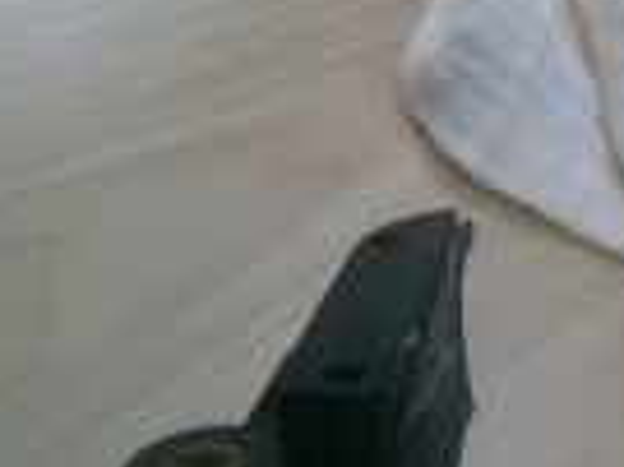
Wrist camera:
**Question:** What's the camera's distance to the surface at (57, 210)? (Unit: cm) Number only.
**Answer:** 19.2

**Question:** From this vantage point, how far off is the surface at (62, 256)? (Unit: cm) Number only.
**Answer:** 18.6

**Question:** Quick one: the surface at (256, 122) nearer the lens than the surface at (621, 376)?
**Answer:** no

